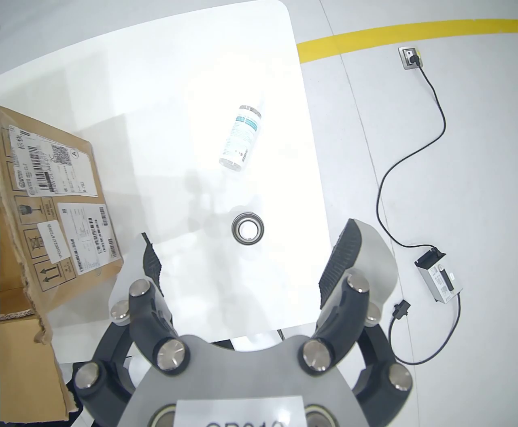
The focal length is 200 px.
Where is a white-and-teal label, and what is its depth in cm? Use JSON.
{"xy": [240, 138], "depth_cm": 30.1}
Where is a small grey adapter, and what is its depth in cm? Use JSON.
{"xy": [438, 278], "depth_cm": 90.9}
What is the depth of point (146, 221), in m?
0.343
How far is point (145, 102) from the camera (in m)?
0.332
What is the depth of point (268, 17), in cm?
33.1
